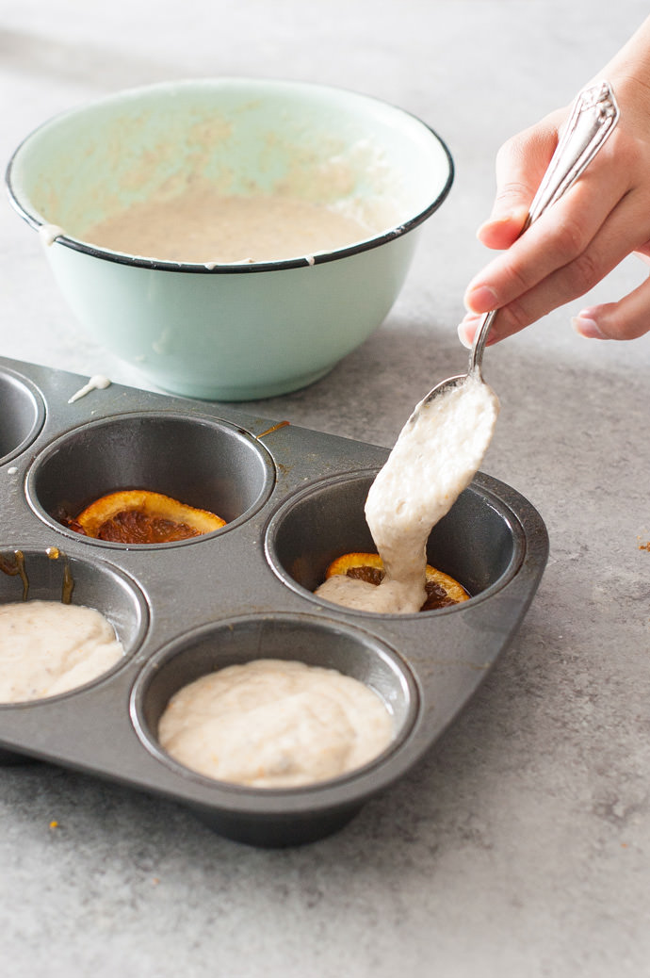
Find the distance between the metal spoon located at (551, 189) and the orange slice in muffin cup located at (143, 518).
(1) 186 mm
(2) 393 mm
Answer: (1) 186 mm
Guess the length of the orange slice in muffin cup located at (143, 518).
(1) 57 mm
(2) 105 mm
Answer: (1) 57 mm
